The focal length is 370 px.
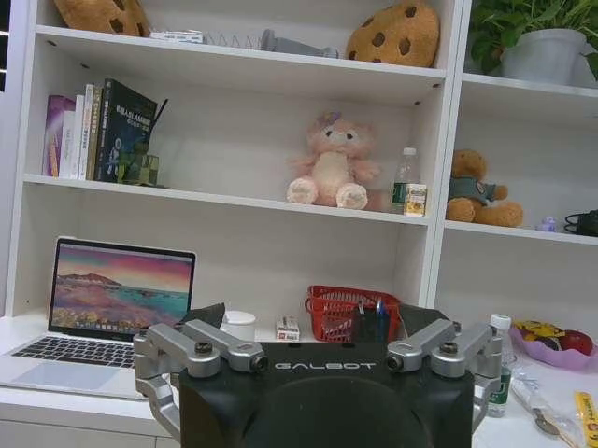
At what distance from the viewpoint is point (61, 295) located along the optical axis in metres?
0.78

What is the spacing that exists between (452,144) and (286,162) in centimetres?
46.1

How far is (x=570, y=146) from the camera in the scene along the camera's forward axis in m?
1.08

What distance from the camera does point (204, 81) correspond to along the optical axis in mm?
1043

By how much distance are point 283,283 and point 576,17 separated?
0.97 metres

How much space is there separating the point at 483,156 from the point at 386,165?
29.4 cm

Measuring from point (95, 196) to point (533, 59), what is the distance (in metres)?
1.23

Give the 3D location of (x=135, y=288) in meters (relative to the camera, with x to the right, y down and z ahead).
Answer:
(-0.339, 0.132, 0.777)

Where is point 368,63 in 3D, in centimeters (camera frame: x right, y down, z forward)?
(17.2, -37.7, 84.0)

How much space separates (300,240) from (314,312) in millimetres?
245

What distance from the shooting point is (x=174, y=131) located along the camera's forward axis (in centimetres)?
108.8

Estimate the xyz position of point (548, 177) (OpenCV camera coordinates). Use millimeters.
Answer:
(766, -148, 1089)

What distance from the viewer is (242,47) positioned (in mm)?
1071

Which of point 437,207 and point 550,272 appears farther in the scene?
point 550,272

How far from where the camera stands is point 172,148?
1091 mm

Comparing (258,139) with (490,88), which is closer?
(490,88)

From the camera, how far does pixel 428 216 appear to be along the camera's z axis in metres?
0.86

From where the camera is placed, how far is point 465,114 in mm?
1073

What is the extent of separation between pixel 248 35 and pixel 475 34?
628mm

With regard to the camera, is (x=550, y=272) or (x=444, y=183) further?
(x=550, y=272)

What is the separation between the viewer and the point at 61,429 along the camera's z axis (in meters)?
0.53
